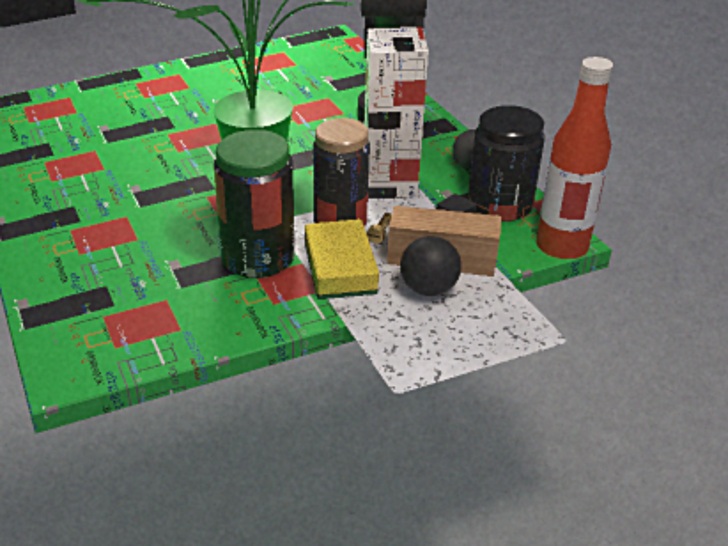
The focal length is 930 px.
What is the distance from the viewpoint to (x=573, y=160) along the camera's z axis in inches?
41.24

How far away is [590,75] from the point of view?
100.1 cm

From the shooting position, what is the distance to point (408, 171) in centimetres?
119.4

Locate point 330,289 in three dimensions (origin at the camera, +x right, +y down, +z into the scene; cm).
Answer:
(-3.8, 1.9, 104.6)

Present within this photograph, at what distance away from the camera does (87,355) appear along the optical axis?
0.967 metres

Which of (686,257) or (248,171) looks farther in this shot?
(686,257)

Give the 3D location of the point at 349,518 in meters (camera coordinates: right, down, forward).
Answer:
(-0.028, 0.458, 1.756)

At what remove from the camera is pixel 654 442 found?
76.54 inches

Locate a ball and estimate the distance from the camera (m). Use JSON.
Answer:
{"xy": [431, 266], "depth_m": 1.020}

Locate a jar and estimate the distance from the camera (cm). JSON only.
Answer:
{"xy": [255, 202], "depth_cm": 100.9}

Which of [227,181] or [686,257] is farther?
[686,257]

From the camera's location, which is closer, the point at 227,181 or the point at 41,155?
the point at 227,181

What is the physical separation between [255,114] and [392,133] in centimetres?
18.1

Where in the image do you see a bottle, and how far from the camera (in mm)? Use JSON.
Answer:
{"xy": [578, 167], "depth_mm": 1050}

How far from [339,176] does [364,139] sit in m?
0.051

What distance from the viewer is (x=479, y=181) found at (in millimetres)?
1159

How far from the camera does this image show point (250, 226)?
1027 millimetres

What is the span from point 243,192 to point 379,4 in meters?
0.314

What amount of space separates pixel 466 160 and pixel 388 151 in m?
0.124

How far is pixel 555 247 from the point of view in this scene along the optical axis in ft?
3.673
